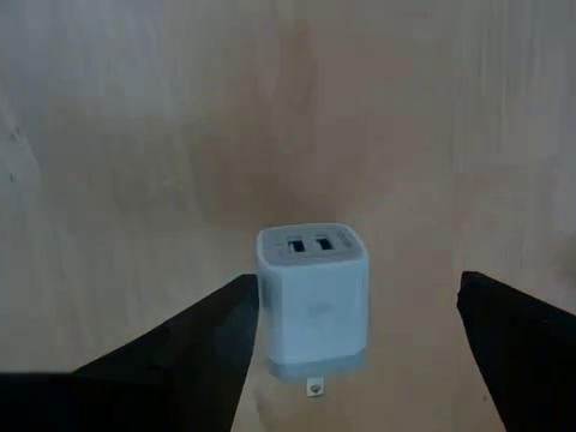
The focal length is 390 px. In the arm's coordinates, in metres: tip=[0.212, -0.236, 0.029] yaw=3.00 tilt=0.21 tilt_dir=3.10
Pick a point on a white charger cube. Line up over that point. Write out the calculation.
White charger cube: pixel (315, 301)
Spot straight below the gripper: (356, 281)
Gap right in the picture ≈ -0.011 m
Gap up in the picture ≈ -0.005 m
Picture right, in the arm's axes = (cos(yaw), sin(yaw)) = (cos(3.00), sin(3.00)) = (-0.990, 0.141)
Picture up, in the arm's axes = (-sin(yaw), cos(yaw)) = (-0.141, -0.990)
Move = gap right × picture right + gap up × picture up = -0.011 × (-0.990, 0.141) + (-0.005) × (-0.141, -0.990) = (0.012, 0.003) m
New position = tip + move = (0.212, -0.236) + (0.012, 0.003) = (0.224, -0.233) m
Distance to move = √(0.012² + 0.003²) = 0.012 m
Already lined up (within 0.02 m)? 0.012 < 0.02, so yes
